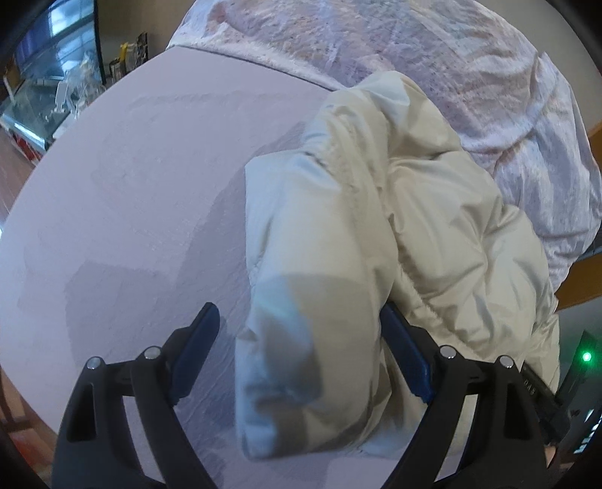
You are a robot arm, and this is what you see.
Seen from the camera, pixel (x=108, y=278) lies at a depth of 11.4cm.
Pixel (x=211, y=407) lies at roughly 11.1cm from the camera.
Taking pixel (x=180, y=66) as the reference, pixel (x=263, y=58) is farther away by 3.4cm.
From the lens, pixel (x=232, y=178) is about 17.1cm away.
In this image, the depth of pixel (x=212, y=210) is roughly 15.6cm.
